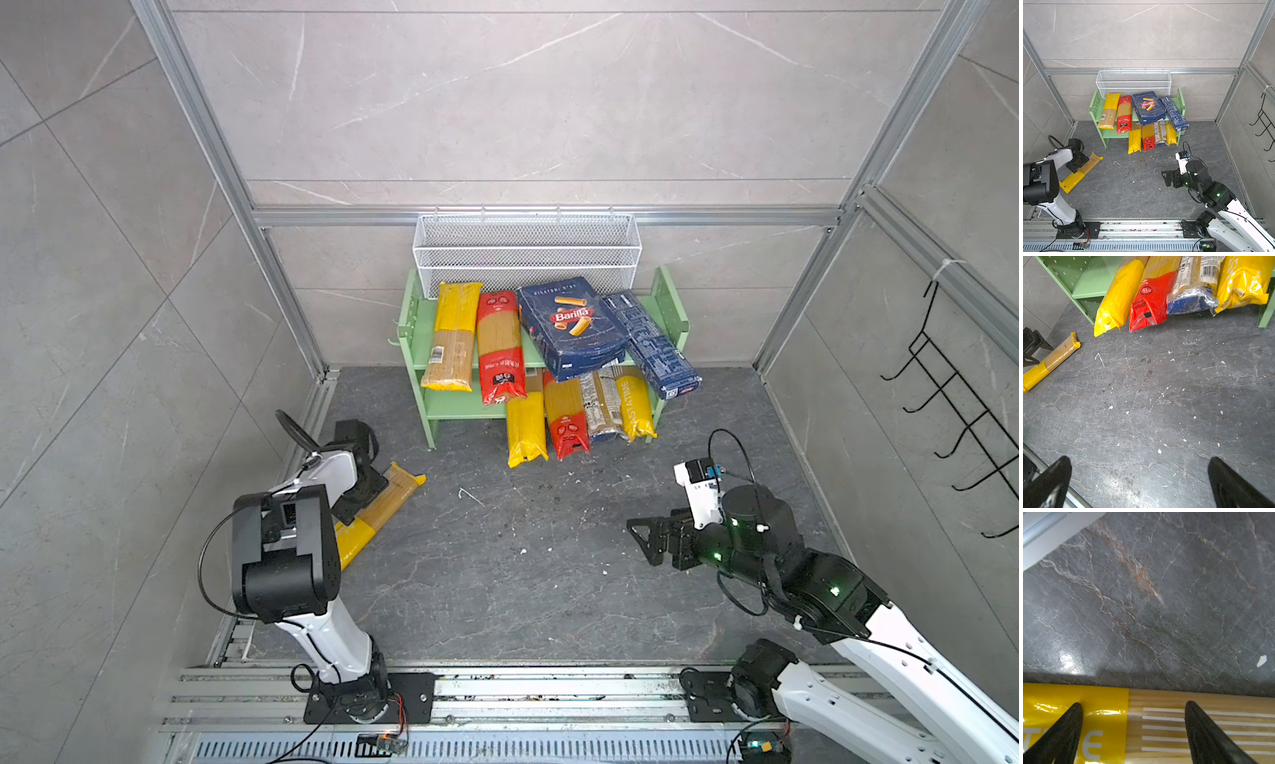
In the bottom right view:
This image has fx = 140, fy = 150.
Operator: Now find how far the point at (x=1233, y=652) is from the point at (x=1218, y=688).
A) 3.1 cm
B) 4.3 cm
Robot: A)
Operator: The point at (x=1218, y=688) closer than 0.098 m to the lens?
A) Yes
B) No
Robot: B)
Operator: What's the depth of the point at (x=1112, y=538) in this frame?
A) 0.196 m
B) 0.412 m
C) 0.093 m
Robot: C)
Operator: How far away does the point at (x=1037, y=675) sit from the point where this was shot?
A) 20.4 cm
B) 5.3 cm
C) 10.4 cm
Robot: C)
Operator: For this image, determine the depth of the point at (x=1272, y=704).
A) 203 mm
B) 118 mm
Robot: B)
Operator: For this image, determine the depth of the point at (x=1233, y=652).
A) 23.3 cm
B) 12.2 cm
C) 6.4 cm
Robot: B)
